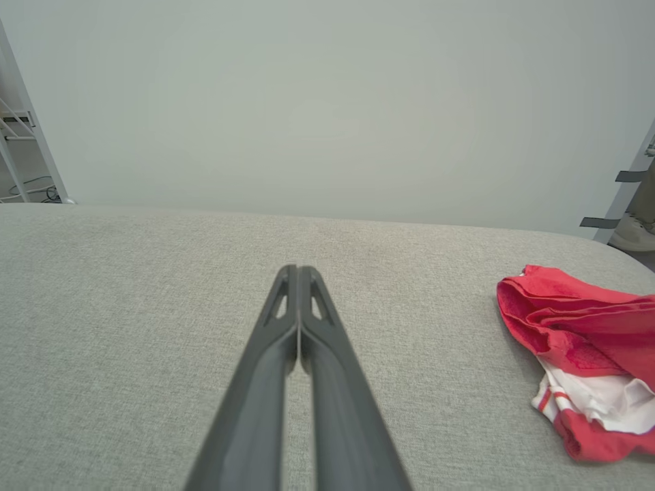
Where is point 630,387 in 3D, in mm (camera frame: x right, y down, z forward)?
(201, 95, 239)

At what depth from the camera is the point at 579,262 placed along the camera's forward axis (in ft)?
1.388

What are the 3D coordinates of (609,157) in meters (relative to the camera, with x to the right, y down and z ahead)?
(0.475, -0.150, 0.608)

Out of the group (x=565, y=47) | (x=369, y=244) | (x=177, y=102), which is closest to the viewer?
(x=369, y=244)

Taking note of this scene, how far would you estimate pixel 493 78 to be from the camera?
0.557m

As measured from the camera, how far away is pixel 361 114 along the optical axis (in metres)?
0.605

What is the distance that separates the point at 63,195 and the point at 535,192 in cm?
106.4

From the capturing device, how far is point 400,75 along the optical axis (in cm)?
56.6

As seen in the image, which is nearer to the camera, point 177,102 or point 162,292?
point 162,292

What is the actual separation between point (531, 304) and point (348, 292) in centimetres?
15.2

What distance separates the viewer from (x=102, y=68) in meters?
0.599

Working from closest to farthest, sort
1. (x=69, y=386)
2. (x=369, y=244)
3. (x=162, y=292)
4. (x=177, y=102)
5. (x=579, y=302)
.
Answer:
(x=69, y=386) → (x=579, y=302) → (x=162, y=292) → (x=369, y=244) → (x=177, y=102)

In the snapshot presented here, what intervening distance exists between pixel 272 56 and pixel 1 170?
2.185 m

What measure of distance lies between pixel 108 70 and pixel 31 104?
23.4 centimetres

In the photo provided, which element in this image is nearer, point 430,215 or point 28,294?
point 28,294

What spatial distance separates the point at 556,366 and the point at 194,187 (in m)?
0.690

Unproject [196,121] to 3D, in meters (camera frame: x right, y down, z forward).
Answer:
(-0.259, -0.248, 0.638)

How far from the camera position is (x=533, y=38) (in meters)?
0.523

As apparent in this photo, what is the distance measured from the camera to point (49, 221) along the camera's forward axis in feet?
1.424

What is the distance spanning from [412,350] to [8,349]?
33.5 cm

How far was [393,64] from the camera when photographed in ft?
1.831

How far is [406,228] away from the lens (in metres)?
0.475

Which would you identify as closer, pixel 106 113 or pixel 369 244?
pixel 369 244
